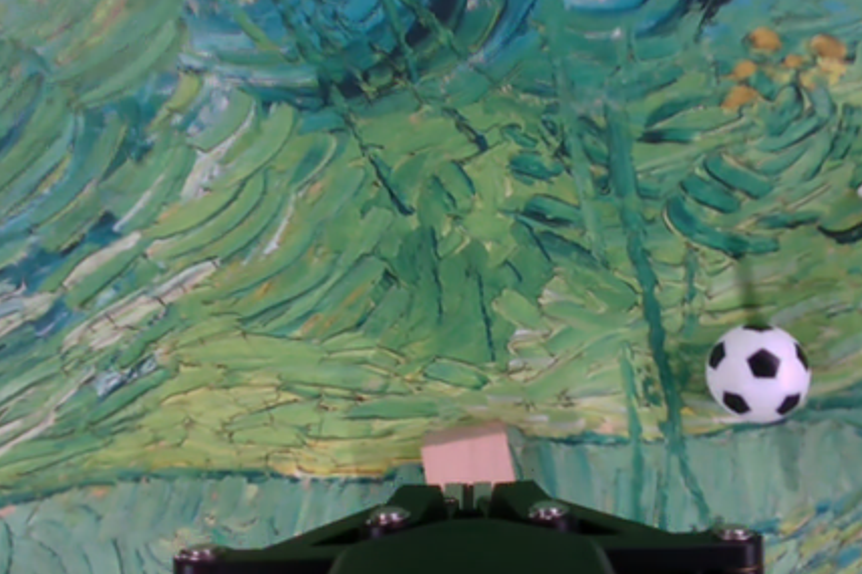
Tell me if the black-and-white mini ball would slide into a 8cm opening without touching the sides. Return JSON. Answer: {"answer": true}
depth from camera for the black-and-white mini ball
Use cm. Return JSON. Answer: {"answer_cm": 31.7}
